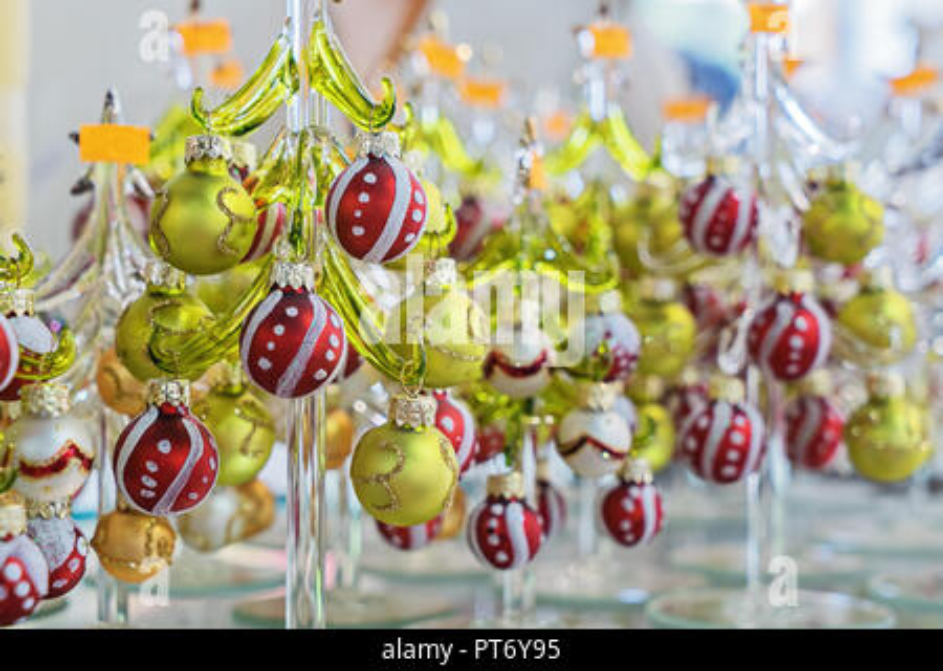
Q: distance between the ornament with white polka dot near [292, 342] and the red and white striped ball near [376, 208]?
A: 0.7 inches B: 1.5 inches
B
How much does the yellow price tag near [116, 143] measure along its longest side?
0.8 inches.
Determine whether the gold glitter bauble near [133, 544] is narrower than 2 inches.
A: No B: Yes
B
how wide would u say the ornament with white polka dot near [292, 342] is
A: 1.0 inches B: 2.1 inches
A
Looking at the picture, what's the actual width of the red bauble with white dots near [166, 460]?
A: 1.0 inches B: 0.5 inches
A
